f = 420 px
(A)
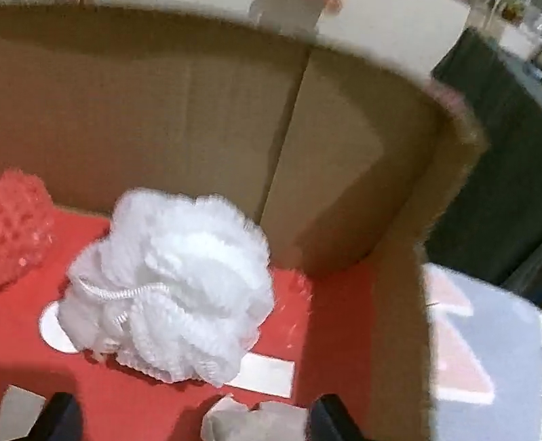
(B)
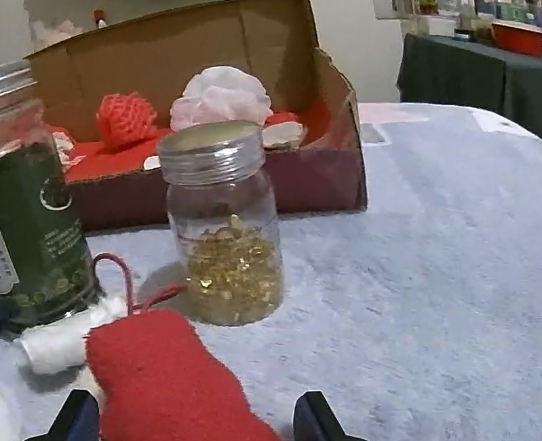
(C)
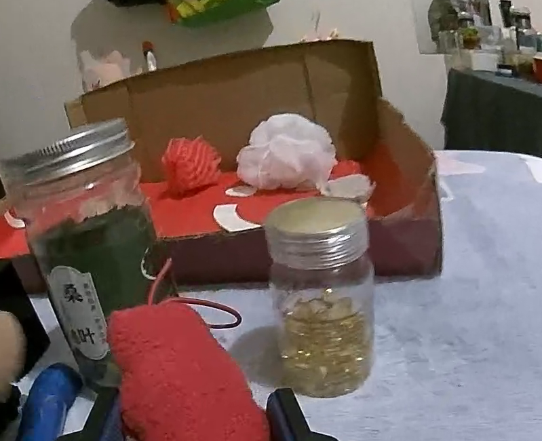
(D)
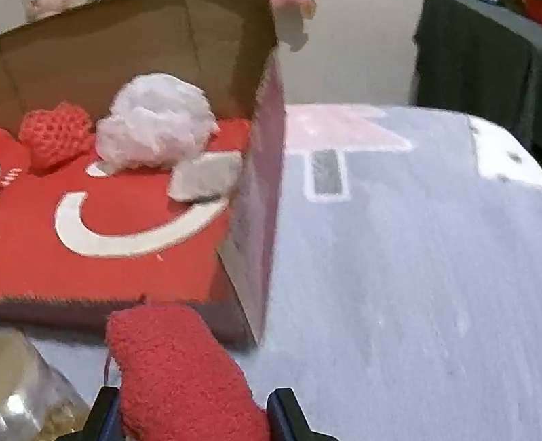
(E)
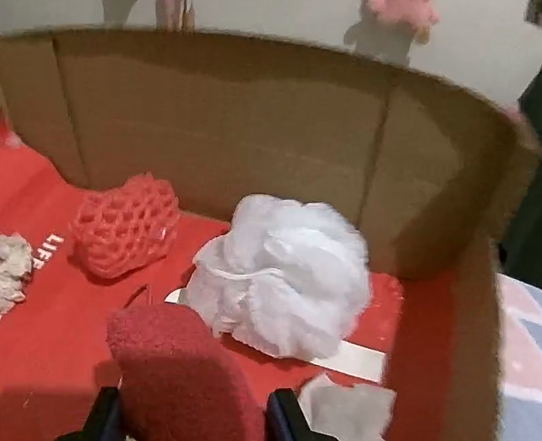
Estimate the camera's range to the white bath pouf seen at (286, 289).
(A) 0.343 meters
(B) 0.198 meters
(B)
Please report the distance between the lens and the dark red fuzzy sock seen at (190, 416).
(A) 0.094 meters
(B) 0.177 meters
(A)
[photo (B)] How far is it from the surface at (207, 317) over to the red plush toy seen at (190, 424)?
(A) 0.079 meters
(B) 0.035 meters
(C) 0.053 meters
(A)
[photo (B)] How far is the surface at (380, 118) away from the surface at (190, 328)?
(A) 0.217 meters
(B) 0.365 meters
(B)
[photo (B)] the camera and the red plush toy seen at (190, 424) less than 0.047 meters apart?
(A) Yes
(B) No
(B)
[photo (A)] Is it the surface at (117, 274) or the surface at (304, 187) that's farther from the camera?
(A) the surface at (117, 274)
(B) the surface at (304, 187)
(B)
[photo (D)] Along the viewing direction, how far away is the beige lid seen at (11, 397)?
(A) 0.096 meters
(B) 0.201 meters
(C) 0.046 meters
(A)
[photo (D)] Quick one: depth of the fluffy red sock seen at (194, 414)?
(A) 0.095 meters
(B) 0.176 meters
(A)
